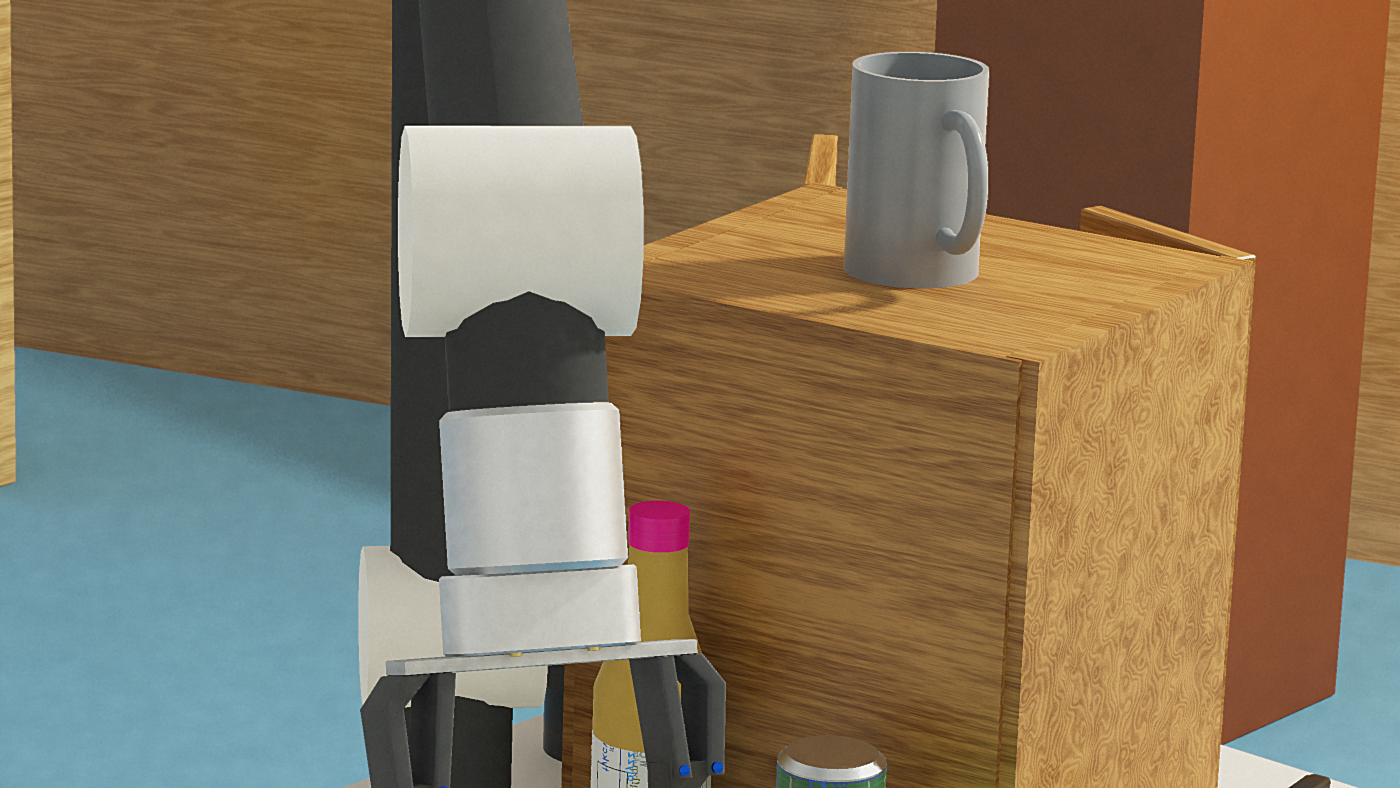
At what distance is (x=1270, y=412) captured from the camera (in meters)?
4.515

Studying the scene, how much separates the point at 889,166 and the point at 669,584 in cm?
23.5

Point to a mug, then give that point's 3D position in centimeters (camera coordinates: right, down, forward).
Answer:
[916,169], at (10.7, -11.1, 218.4)

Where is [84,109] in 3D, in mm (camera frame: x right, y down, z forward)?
(-800, -370, 5724)

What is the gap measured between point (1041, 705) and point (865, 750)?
92 millimetres

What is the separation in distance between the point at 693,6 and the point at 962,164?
3177mm

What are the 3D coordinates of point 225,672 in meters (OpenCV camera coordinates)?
(-0.507, 0.297, 4.699)

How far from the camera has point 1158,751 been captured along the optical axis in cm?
228.3

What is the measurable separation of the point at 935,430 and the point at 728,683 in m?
0.190

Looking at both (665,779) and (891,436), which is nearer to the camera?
(665,779)

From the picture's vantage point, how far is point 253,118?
5627 millimetres

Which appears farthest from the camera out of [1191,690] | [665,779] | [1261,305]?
[1261,305]

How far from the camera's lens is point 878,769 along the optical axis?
83.09 inches

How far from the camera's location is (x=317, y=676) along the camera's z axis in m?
4.697

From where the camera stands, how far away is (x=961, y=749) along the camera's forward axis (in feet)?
7.047

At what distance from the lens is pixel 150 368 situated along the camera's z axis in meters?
5.781

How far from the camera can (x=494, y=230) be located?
170.1cm

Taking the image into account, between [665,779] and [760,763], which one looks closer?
[665,779]
